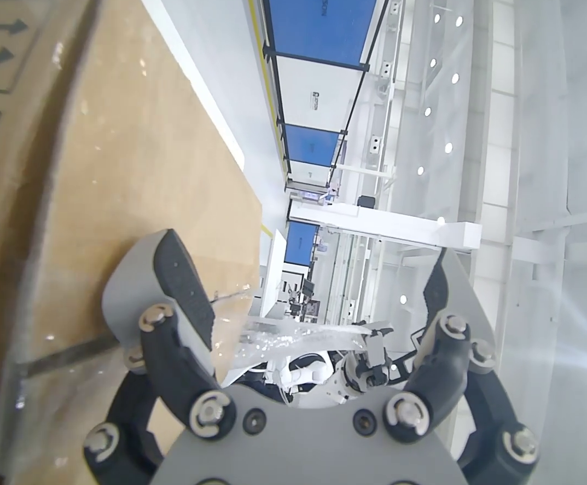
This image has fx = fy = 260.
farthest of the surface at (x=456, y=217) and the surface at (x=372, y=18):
the surface at (x=456, y=217)
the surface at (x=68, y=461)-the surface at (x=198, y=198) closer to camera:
the surface at (x=68, y=461)
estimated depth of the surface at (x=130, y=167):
10 centimetres
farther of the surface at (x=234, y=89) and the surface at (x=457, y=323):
the surface at (x=234, y=89)
